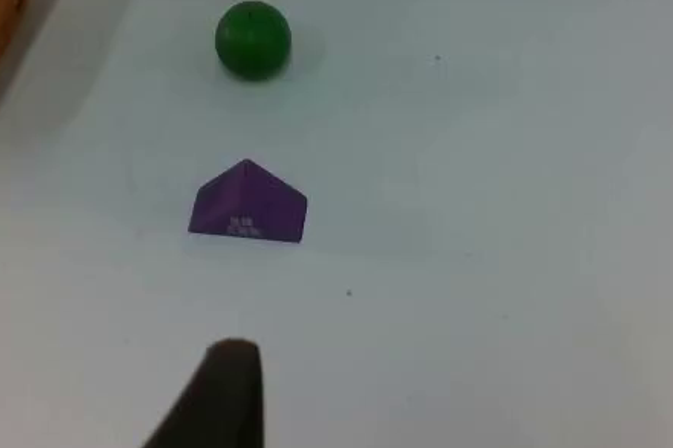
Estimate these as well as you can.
How much jaw opening does the purple block require? Use cm.
3.7 centimetres
Let me know the length of the purple block. Use cm.
5.7 centimetres
Tell me how far into the scene the purple block sits, measured from the camera. Use cm.
44.8 centimetres
